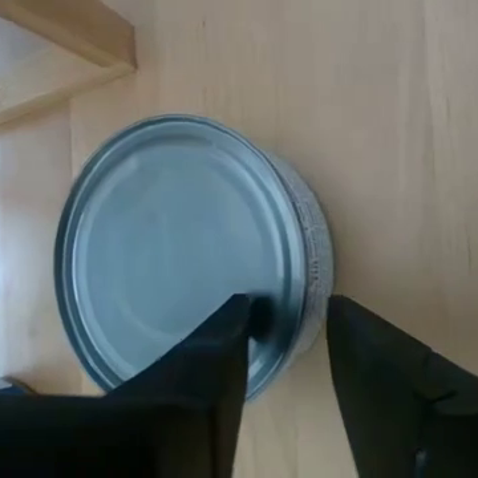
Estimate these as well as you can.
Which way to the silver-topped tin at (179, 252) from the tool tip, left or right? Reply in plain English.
To line up with the silver-topped tin at (179, 252), the gripper must shift left.

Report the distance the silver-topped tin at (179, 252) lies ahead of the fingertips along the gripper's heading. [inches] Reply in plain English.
The fingertips would draw even with the silver-topped tin at (179, 252) after a forward move of 0.4 in.

